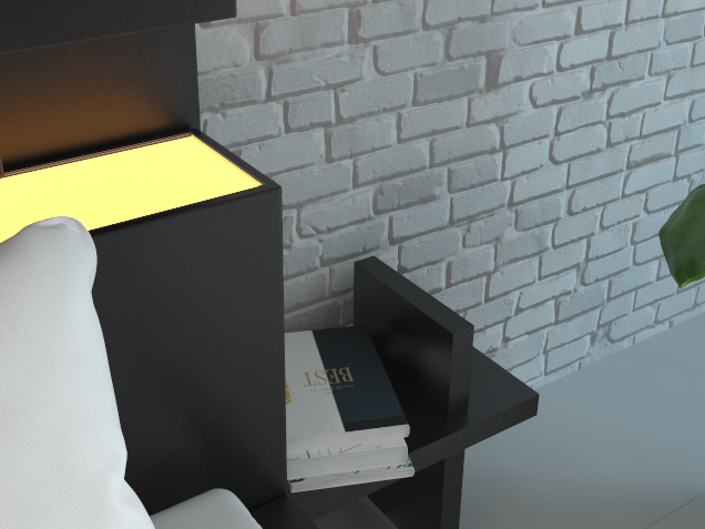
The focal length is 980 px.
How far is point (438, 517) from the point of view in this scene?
159cm

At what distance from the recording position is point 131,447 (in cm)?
112

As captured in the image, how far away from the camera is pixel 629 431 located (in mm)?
1947

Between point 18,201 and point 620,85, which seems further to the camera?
point 620,85

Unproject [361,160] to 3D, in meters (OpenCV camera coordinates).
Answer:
(0.01, -0.16, 1.53)

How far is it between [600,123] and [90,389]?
4.16ft

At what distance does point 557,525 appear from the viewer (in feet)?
5.66

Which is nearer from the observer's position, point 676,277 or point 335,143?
point 676,277

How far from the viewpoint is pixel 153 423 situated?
3.67 ft

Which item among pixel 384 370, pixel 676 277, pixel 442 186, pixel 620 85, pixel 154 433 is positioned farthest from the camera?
pixel 620 85

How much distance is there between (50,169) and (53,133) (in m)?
0.05

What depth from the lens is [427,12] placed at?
1.48 metres

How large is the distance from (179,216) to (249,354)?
0.71ft

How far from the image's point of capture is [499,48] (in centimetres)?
160

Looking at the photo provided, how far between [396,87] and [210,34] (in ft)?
1.13

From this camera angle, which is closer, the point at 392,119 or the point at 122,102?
the point at 122,102

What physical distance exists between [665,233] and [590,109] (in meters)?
0.47

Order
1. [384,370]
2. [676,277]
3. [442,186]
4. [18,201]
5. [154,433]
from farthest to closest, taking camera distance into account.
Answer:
[442,186] → [384,370] → [676,277] → [154,433] → [18,201]

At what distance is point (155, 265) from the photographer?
1.03 meters

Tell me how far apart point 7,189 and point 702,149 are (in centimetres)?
150

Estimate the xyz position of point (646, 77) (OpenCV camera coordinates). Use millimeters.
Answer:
(562, -358, 1857)

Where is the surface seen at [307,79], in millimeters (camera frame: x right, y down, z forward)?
(-65, -270, 1409)

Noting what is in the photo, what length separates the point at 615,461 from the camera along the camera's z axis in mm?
1871
